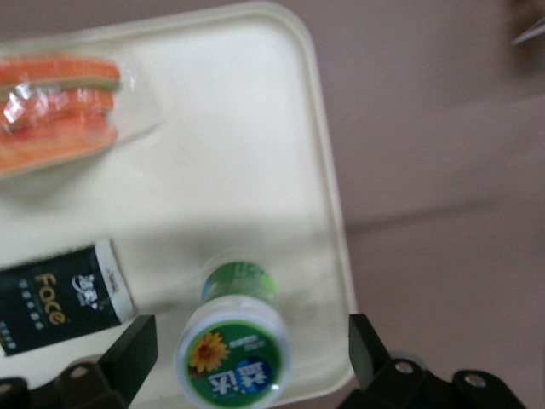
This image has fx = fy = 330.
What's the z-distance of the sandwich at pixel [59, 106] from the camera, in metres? The sandwich at pixel [59, 106] sits about 0.168 m away.
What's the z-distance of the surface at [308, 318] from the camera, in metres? 0.240 m.
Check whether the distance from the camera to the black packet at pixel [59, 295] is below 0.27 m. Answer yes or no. Yes
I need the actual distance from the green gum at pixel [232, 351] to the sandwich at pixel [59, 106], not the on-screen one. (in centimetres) Around 15.2 cm.
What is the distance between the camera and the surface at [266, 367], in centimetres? Roughly 15.6 cm from the viewpoint.
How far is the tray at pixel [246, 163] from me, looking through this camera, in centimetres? Maybe 22.4 cm.
